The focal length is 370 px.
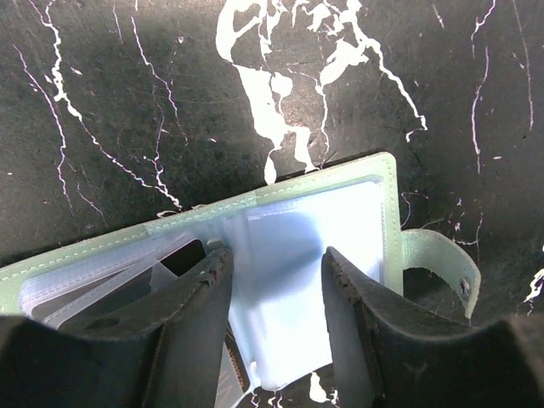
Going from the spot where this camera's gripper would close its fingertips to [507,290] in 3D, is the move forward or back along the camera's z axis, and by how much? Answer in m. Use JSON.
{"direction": "forward", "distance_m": 0.056}

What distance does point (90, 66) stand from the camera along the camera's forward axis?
0.114m

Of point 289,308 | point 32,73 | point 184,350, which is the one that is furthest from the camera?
point 289,308

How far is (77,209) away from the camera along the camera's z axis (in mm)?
130

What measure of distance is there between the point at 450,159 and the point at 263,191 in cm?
8.5

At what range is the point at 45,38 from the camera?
0.108 m

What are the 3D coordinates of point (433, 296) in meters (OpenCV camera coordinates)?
(0.086, 0.049, 0.192)

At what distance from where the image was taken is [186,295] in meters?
0.090

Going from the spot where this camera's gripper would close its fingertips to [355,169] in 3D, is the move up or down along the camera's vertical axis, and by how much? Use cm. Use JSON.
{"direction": "up", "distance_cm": 3.3}

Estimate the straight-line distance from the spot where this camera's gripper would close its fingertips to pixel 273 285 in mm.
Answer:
17

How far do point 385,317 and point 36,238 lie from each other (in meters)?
0.122

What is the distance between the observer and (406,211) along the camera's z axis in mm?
165

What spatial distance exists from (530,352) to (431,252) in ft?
0.503

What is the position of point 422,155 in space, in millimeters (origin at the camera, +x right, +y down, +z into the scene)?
(64, -21, 155)

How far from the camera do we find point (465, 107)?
150 millimetres

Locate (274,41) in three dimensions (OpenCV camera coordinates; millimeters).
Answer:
(1, -54, 123)

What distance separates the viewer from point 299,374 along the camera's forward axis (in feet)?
0.608

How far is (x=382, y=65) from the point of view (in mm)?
135

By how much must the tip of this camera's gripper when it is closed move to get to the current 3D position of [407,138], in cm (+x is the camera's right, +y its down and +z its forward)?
(5.5, -4.6, 0.1)

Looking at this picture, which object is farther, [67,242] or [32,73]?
[67,242]

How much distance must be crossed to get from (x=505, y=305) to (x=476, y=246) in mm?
55

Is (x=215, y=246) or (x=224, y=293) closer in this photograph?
(x=224, y=293)

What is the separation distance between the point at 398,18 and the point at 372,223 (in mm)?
79

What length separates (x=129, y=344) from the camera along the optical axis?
0.047 meters

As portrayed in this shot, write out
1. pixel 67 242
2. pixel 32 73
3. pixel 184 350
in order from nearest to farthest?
pixel 184 350
pixel 32 73
pixel 67 242

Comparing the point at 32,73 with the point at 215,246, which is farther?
the point at 215,246

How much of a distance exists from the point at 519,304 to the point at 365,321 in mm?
193
